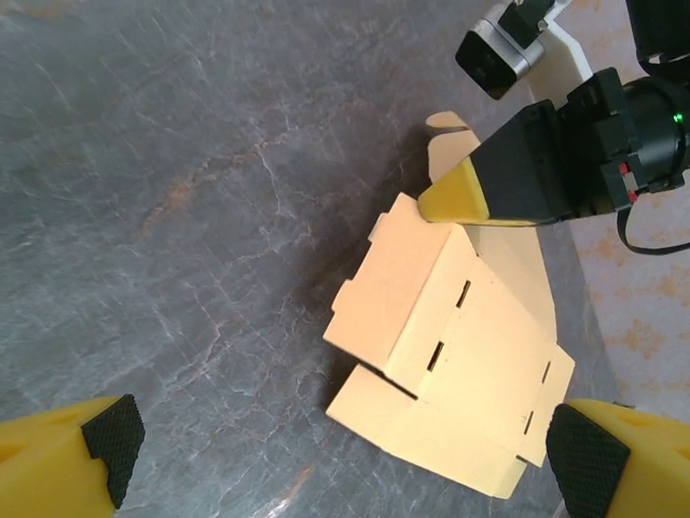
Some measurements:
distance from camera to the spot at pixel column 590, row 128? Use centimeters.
20.4 cm
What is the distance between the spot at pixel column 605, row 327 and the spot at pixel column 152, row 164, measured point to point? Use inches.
26.7 in
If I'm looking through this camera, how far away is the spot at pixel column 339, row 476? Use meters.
0.253 m
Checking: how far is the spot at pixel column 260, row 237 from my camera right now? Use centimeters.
25.0 cm
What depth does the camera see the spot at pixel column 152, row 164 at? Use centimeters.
21.4 cm
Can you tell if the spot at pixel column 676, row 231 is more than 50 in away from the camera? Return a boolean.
false
